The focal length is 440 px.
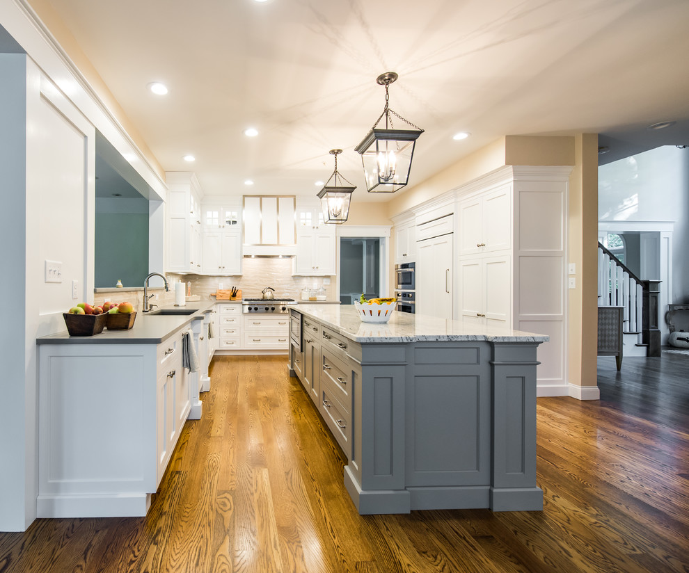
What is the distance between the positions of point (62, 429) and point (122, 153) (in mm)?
2402

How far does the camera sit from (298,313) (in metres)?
4.97

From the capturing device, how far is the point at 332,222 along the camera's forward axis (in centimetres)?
474

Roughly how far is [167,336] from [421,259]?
488 centimetres

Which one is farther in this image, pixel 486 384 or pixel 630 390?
pixel 630 390

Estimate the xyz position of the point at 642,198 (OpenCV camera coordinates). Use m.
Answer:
(5.74, -1.70, 8.55)

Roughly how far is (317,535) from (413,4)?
2634 millimetres

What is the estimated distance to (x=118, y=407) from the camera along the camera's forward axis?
6.98ft

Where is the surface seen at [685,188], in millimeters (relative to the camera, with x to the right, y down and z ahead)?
(6455, -1866, 8391)

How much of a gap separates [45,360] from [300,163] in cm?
392

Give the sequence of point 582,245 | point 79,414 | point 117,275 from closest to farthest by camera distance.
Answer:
point 79,414 < point 582,245 < point 117,275

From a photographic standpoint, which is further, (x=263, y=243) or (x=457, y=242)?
(x=263, y=243)

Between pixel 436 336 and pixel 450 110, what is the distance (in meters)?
2.36

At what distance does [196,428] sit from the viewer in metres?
3.41

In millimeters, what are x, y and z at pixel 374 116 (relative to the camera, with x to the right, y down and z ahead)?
(267, -1500, 3904)

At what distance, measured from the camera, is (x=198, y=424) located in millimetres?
3520

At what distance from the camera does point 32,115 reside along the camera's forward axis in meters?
2.04

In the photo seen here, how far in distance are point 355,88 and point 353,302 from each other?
5.17 meters

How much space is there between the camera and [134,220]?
6.88m

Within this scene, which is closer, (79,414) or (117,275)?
(79,414)

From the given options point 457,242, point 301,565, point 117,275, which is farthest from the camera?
point 117,275

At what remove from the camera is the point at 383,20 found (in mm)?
2457

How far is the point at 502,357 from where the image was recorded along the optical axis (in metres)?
2.20
